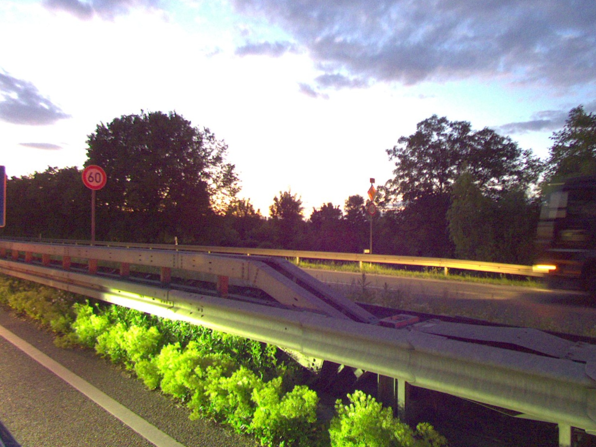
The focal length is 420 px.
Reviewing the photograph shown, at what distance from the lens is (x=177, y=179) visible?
34.6m

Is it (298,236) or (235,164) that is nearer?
(235,164)

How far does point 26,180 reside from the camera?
63.9m

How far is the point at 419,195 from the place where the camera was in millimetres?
31987

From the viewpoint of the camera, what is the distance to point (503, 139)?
111 feet

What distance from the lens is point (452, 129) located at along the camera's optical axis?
33.2 metres

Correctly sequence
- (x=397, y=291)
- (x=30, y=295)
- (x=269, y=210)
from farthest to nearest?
(x=269, y=210), (x=397, y=291), (x=30, y=295)

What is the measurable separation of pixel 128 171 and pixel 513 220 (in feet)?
102

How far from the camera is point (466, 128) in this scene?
32.3 metres

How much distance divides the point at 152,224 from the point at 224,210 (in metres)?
6.32

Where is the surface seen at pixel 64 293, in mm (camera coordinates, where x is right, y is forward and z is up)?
(-3931, 7308, -1153)

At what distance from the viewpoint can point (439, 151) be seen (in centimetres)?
3542

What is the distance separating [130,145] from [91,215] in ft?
40.9

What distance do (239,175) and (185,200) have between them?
5712 millimetres

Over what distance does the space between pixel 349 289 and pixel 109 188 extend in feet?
105

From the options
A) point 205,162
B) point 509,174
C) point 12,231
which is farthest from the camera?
point 12,231

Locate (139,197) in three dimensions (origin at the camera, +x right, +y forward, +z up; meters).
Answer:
(-12.63, 34.29, 2.00)

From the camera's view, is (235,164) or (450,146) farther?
(235,164)

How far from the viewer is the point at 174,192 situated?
32932 millimetres

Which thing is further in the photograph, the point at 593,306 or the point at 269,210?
the point at 269,210

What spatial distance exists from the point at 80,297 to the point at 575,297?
11.5 m

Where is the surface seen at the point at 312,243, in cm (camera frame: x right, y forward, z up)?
(138, 3841, -179)

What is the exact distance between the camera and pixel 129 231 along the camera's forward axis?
134ft
